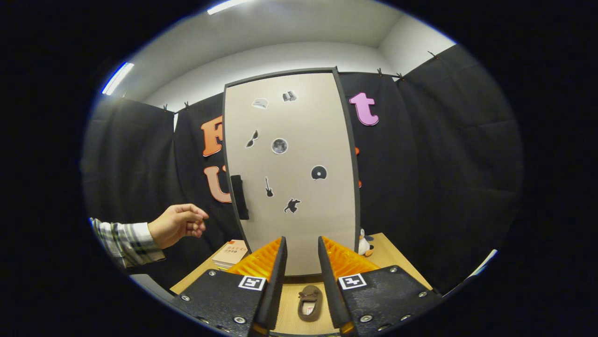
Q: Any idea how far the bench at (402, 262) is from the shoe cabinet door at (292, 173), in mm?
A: 648 millimetres
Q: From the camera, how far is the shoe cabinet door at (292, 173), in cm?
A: 40.7 centimetres
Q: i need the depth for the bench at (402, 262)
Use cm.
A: 45.9 centimetres
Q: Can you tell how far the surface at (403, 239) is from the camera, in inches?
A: 35.8 inches
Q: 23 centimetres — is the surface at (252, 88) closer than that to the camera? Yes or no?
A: No
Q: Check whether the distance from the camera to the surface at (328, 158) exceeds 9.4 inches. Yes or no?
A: Yes
